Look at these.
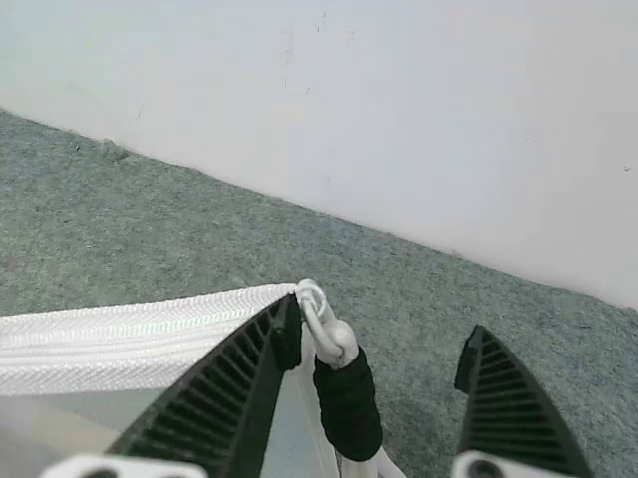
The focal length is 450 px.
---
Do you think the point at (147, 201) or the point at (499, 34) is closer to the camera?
The point at (499, 34)
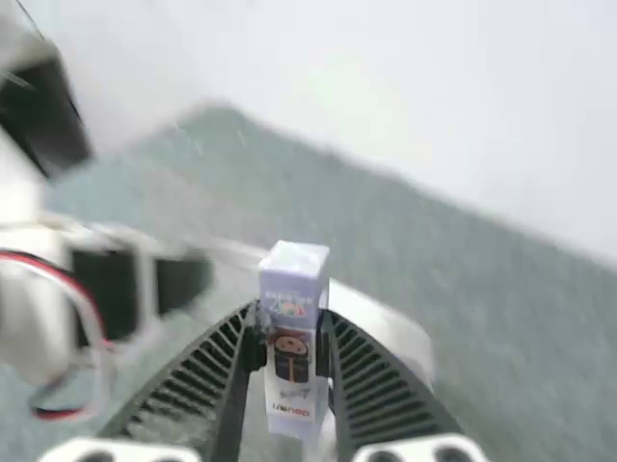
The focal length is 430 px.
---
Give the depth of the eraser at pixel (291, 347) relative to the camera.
13.0 cm
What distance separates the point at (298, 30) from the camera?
63.2 cm
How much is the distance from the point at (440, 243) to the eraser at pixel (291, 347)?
45.2 cm
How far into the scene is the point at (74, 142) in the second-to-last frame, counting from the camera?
40.2 cm
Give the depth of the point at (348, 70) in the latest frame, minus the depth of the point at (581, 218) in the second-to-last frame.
26.4 cm
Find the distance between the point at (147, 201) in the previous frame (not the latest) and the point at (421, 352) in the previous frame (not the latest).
24.3 cm
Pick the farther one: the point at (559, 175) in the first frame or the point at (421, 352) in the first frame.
The point at (559, 175) in the first frame
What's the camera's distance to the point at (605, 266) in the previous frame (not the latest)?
36.1 cm
